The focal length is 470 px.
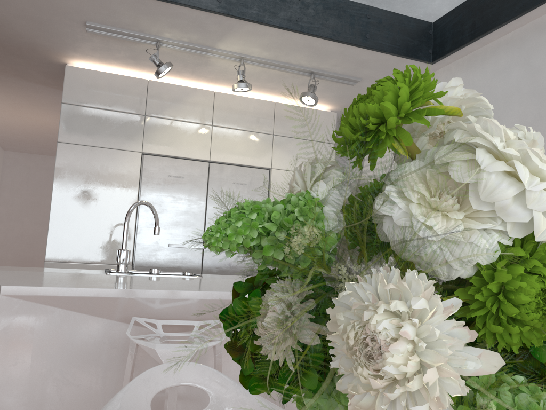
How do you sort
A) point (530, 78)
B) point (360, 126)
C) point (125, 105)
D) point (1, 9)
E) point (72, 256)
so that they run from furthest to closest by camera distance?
point (125, 105) > point (72, 256) > point (1, 9) > point (530, 78) > point (360, 126)

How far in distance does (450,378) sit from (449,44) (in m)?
3.47

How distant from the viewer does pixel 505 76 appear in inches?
117

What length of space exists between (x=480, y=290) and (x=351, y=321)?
99mm

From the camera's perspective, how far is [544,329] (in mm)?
286

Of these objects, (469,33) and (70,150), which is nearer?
(469,33)

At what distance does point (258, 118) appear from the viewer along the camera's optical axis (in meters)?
4.24

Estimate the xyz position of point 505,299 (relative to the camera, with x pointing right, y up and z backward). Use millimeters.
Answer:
(145, -59, -295)

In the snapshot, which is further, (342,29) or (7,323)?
(342,29)

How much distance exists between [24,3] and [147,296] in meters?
2.15

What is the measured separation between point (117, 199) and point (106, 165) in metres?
0.28

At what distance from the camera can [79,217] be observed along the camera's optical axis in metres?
3.65

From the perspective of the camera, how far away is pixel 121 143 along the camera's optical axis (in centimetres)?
381

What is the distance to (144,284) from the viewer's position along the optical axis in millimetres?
2078

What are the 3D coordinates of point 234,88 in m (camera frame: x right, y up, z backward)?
(-0.28, 0.85, -3.45)

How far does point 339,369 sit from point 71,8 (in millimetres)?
3266

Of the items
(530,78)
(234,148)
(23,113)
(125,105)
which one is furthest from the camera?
(23,113)

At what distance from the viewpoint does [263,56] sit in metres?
3.50

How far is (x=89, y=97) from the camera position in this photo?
375 centimetres

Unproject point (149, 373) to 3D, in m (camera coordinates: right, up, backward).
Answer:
(-0.34, -0.47, -1.31)

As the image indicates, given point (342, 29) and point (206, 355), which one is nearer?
point (206, 355)

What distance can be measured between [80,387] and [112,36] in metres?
2.34

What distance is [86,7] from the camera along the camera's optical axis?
115 inches
